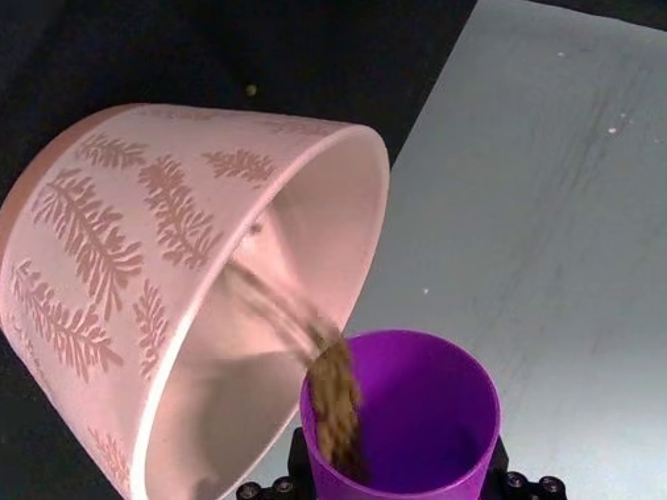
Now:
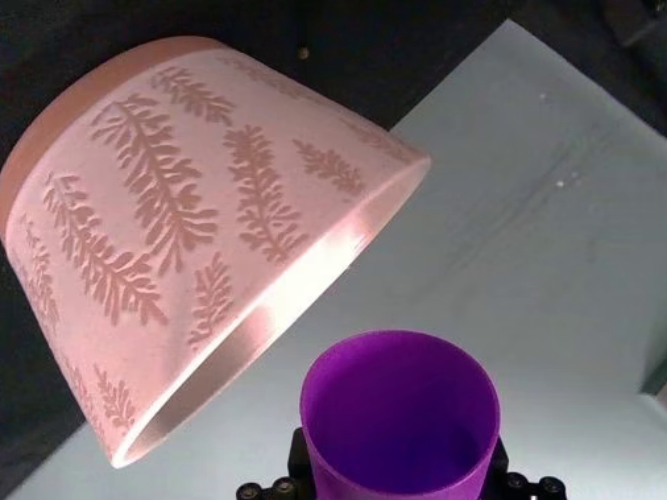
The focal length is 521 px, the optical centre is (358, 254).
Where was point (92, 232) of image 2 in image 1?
[51, 304]
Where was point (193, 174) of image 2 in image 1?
[115, 218]
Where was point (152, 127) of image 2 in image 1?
[78, 191]
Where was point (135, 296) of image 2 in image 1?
[93, 348]
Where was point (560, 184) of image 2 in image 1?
[612, 130]
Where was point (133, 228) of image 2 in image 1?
[78, 286]
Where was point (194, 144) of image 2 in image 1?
[113, 191]
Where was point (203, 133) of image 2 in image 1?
[120, 179]
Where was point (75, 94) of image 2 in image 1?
[17, 190]
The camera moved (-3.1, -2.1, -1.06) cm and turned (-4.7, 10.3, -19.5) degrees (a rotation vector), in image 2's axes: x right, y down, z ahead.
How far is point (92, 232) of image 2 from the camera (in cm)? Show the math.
Match in image 1: (51, 304)
Lens distortion: small
With the camera's turn undone = (51, 304) rotated by (4.7, -10.3, 19.5) degrees = (-83, 128)
Parallax in x = -83 - 92 = -175 px
Pixels from centre = -83 - 358 = -441 px
Depth = (focal length * move right - pixels from centre * move ahead) / parallax = (521 * (-3.1) - (-441) * (-1.06)) / (-175) = (-1615.1 - 467.46) / (-175) = -2082.56 / (-175) = 11.9 cm
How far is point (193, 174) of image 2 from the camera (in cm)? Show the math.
Match in image 1: (115, 218)
Lens distortion: small
With the camera's turn undone = (115, 218) rotated by (4.7, -10.3, 19.5) degrees = (24, 63)
Parallax in x = 24 - 193 = -169 px
Pixels from centre = 24 - 358 = -334 px
Depth = (focal length * move right - pixels from centre * move ahead) / parallax = (521 * (-3.1) - (-334) * (-1.06)) / (-169) = (-1615.1 - 354.04) / (-169) = -1969.14 / (-169) = 11.7 cm
